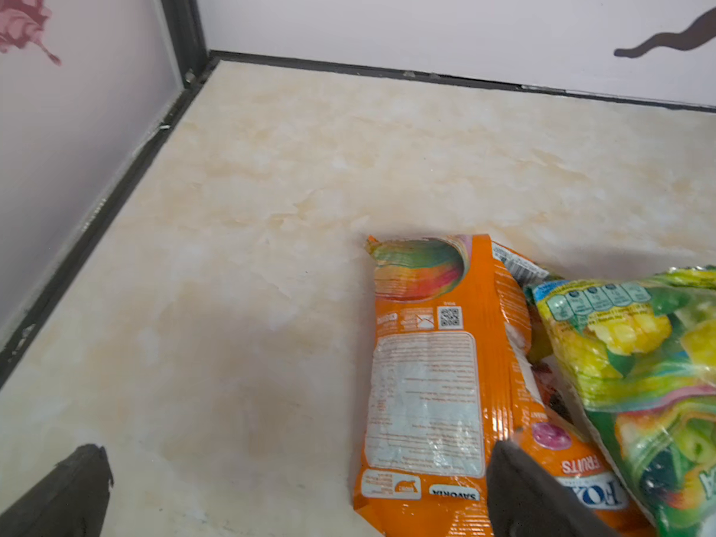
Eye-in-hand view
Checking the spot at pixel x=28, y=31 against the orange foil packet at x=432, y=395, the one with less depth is the orange foil packet at x=432, y=395.
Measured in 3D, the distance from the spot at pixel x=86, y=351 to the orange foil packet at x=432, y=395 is 8.3 inches.
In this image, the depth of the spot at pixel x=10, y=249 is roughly 10.6 inches.
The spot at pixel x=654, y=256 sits 12.6 inches from the camera.
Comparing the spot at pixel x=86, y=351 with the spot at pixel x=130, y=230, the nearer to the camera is the spot at pixel x=86, y=351.
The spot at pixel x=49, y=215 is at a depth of 11.8 inches.
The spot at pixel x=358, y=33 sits 17.1 inches from the camera.
